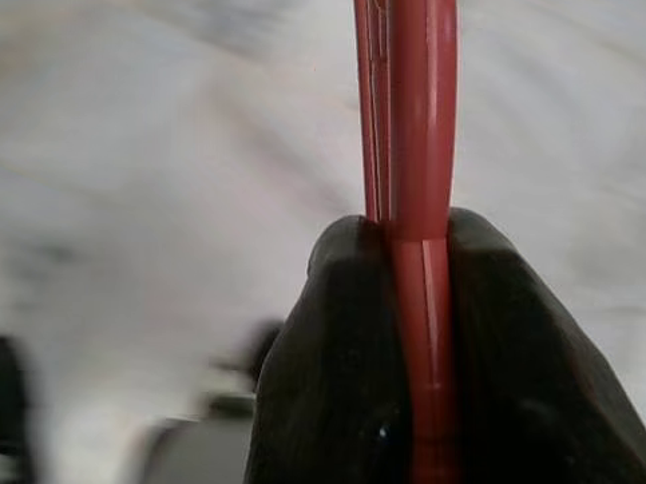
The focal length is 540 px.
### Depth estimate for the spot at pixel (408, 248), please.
approximately 7.2 centimeters

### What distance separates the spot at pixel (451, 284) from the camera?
approximately 7.2 centimeters

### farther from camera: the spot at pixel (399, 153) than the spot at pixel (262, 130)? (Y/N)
N

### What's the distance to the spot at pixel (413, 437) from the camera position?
approximately 6.1 centimeters

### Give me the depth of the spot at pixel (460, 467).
approximately 6.5 centimeters

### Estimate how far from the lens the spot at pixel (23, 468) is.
approximately 59.8 centimeters

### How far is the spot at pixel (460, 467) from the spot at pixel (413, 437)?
approximately 0.9 centimeters

